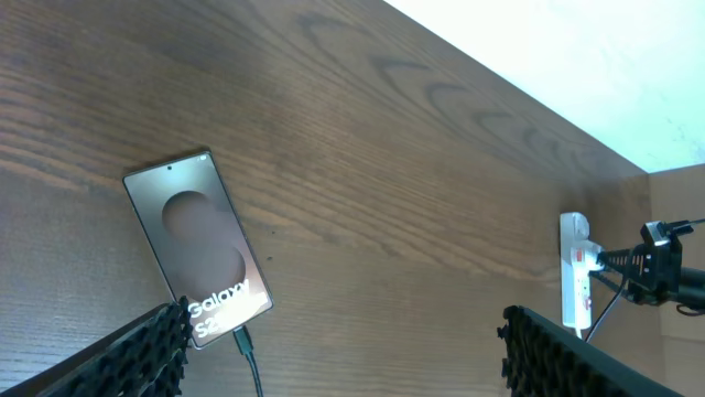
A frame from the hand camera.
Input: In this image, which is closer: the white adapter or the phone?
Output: Looks like the phone.
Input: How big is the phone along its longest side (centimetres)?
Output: Roughly 16.1 cm.
